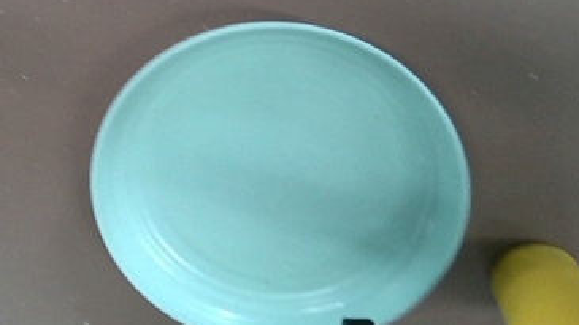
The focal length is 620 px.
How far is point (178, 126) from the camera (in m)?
0.336
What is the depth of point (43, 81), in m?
0.344
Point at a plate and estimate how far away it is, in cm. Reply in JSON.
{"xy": [283, 178], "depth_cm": 34.4}
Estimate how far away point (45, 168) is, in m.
0.367
